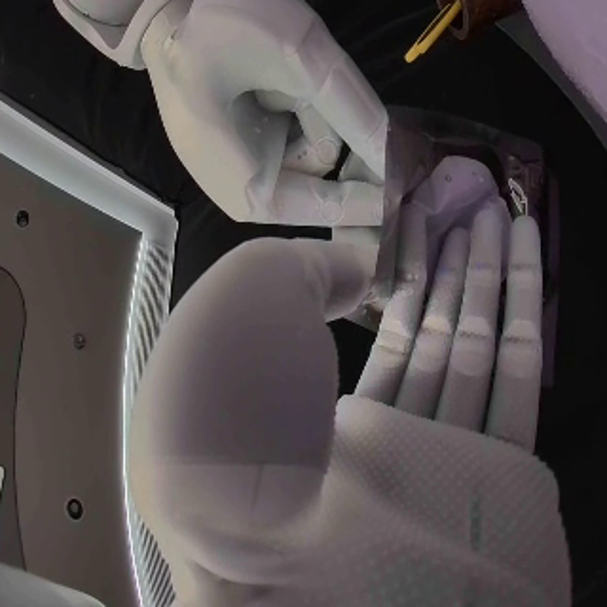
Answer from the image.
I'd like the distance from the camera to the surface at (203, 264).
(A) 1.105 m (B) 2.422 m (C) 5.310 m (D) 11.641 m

A

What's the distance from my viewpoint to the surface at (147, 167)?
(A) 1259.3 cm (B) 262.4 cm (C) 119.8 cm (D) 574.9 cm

C

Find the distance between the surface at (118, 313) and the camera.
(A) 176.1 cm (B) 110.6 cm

B

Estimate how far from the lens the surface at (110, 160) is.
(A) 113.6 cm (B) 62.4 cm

A

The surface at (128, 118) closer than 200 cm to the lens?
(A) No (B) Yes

B

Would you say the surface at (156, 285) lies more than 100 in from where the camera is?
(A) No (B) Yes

A

